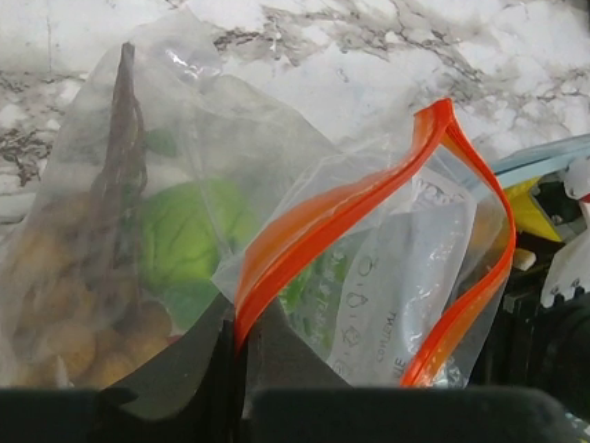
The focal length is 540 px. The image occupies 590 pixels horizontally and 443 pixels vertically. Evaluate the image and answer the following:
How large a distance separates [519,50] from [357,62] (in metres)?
0.198

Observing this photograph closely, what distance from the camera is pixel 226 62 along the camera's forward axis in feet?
1.180

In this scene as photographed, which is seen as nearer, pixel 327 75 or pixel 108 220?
pixel 108 220

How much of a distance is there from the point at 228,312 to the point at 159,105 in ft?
0.794

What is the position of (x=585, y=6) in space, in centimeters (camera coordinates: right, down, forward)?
(30.3, -22.5, 57.5)

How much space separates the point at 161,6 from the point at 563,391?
1.057 feet

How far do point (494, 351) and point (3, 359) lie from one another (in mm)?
272

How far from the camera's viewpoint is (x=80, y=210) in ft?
0.991

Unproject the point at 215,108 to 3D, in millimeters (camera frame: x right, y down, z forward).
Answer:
(-52, -74, 352)

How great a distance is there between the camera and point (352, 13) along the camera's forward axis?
41.4 centimetres

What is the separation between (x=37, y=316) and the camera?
28.7 cm

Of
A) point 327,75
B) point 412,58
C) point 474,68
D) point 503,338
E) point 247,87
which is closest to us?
point 503,338

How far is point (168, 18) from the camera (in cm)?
33.7

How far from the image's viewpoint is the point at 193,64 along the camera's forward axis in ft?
1.136

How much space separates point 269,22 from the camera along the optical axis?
0.376m

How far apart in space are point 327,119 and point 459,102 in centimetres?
14.4

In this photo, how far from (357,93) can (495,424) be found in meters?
0.404

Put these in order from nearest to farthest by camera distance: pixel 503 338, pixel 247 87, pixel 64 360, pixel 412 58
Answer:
1. pixel 64 360
2. pixel 503 338
3. pixel 247 87
4. pixel 412 58

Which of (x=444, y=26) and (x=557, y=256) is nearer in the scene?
(x=557, y=256)

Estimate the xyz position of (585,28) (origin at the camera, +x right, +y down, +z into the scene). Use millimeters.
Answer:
(304, -202, 577)

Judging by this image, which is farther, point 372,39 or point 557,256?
point 372,39

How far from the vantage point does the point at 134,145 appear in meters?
0.315

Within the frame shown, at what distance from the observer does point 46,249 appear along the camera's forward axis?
29.3 cm
